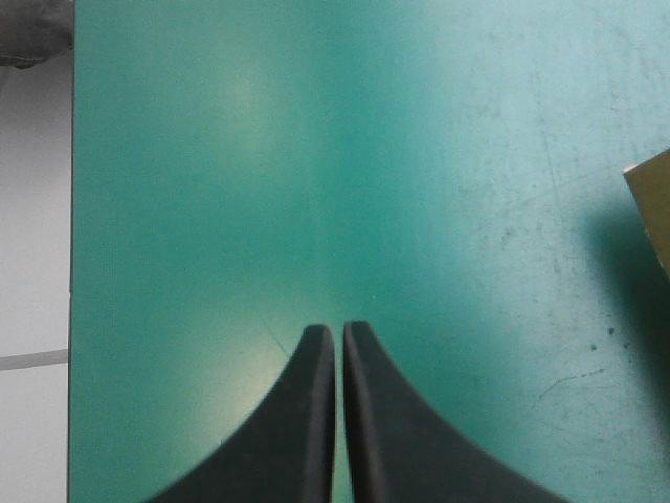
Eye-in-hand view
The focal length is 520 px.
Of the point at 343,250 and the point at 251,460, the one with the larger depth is the point at 343,250.
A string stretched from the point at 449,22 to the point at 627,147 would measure 14.0 centimeters.
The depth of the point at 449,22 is 35.5 centimeters.
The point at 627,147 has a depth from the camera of 31.6 centimeters.
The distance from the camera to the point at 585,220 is 31.6 centimeters.
